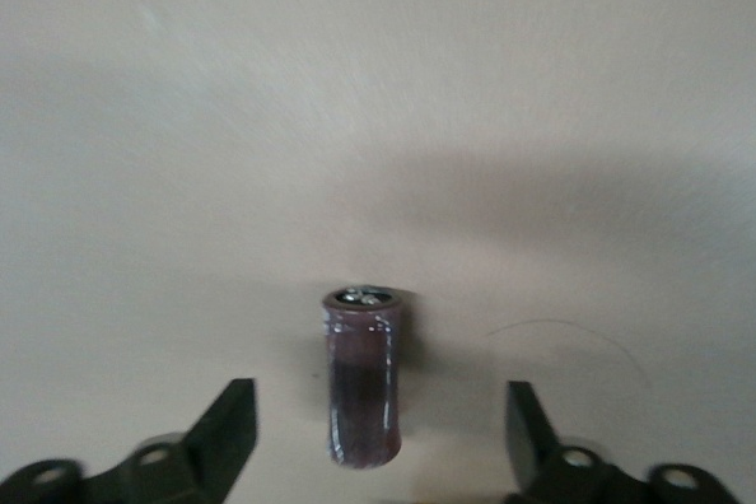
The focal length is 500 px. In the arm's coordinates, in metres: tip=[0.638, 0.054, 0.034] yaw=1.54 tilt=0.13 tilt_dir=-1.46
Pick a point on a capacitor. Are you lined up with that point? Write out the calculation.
Capacitor: pixel (364, 374)
Spot straight below the gripper: (388, 392)
Offset right in the image ≈ -0.007 m
Offset up in the image ≈ 0.009 m
Image right, in the arm's axes = (cos(yaw), sin(yaw)) = (cos(1.54), sin(1.54)) = (0.031, 1.000)
Image up, in the arm's axes = (-sin(yaw), cos(yaw)) = (-1.000, 0.031)
Move = offset right * image right + offset up * image up = -0.007 * (0.031, 1.000) + 0.009 * (-1.000, 0.031) = (-0.009, -0.007) m
Goal = tip + move = (0.638, 0.054) + (-0.009, -0.007) = (0.629, 0.047) m
Length of the move = sqrt((-0.009)^2 + (-0.007)^2) = 0.011 m
Lined up (within 0.02 m)? 0.011 < 0.02, so yes
